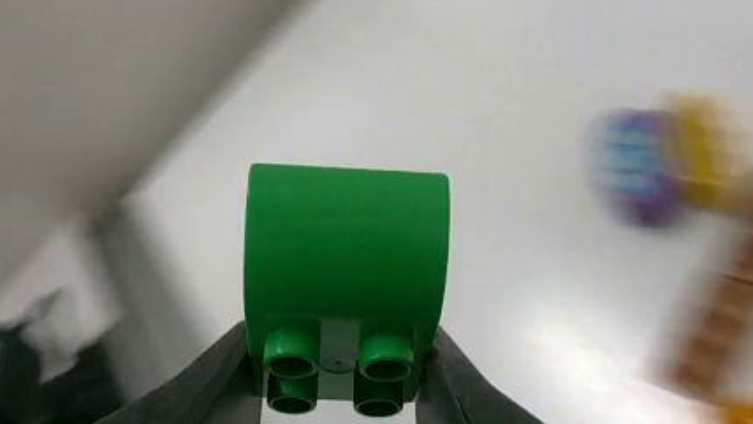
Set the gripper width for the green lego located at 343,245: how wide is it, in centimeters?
3.2 centimeters
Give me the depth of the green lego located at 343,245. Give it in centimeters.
11.0 centimeters
